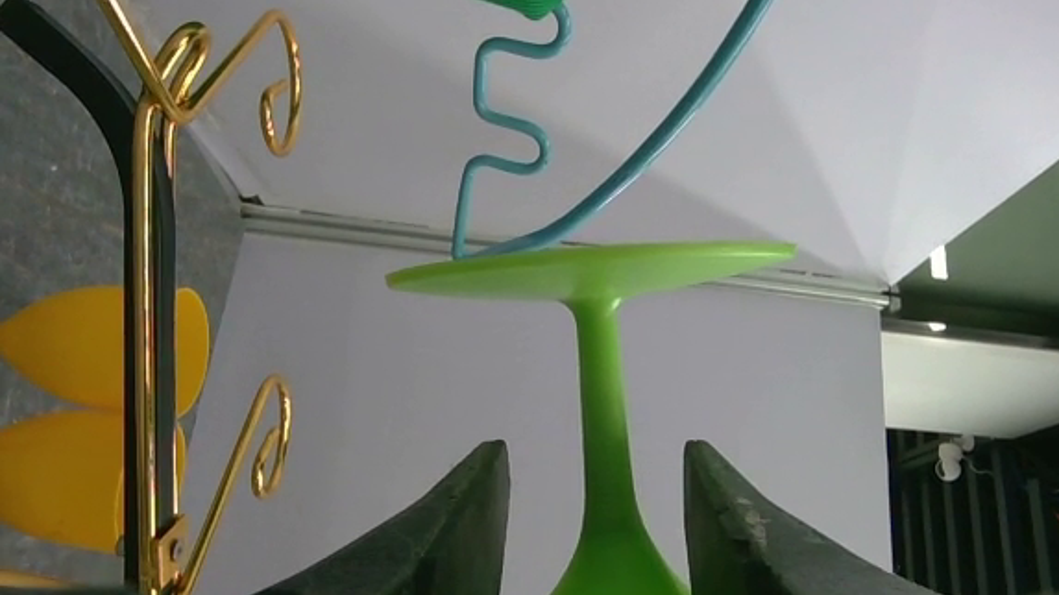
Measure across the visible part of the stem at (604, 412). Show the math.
True span: about 4.5 cm
Opposite edges: (599, 299), (610, 530)
Apparent span = sqrt((610 - 599)^2 + (530 - 299)^2) = 231 px
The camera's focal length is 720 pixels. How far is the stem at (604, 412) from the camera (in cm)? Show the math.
Depth = focal length * true span / apparent span = 720 * 4.5 / 231 = 14.0 cm
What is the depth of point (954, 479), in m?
2.48
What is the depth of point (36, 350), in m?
0.42
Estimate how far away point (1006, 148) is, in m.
0.77
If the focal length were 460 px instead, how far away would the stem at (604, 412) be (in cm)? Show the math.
Depth = focal length * true span / apparent span = 460 * 4.5 / 231 = 9.0 cm
